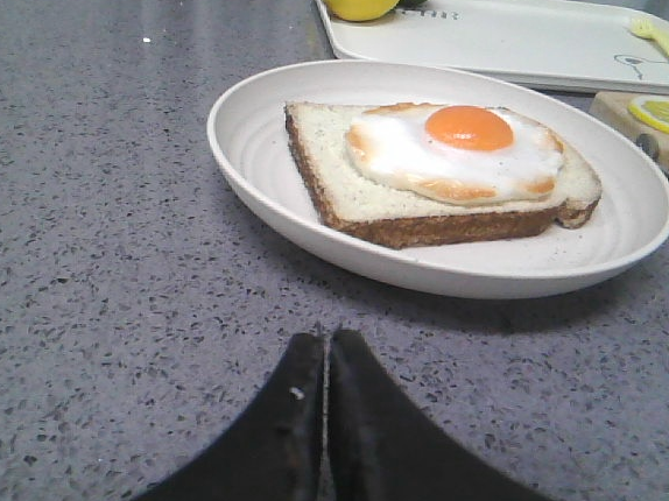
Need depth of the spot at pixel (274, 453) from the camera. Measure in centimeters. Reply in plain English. Roughly 7.2cm.
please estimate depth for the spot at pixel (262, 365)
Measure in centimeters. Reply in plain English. The depth is 17.3cm.
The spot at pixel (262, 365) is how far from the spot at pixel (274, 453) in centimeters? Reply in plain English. I get 10.3cm.
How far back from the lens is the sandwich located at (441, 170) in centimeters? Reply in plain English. Roughly 22.8cm.
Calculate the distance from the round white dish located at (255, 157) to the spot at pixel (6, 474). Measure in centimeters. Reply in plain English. About 16.9cm, straight-line.
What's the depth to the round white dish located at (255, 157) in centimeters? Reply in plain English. It's about 26.9cm away.
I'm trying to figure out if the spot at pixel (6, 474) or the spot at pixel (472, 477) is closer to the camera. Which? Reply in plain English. It's the spot at pixel (472, 477).
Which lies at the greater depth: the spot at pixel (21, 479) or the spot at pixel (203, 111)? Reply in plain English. The spot at pixel (203, 111).
